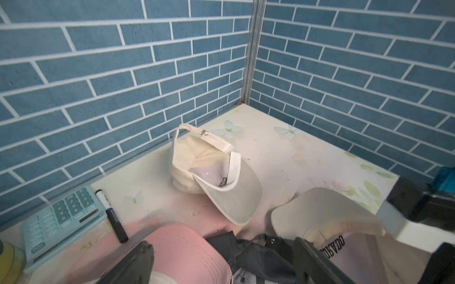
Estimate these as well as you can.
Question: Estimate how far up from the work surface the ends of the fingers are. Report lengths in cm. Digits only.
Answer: 23.8

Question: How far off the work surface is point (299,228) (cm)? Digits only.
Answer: 2.7

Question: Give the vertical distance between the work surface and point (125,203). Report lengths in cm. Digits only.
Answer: 0.0

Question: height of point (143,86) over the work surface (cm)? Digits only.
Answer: 16.1

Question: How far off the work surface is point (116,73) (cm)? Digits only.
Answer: 20.1

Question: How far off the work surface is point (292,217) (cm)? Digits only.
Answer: 2.0

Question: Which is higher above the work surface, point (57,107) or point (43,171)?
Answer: point (57,107)

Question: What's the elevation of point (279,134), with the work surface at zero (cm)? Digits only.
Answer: 0.0

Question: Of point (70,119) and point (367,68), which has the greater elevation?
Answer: point (367,68)

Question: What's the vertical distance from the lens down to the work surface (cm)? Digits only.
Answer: 34.0

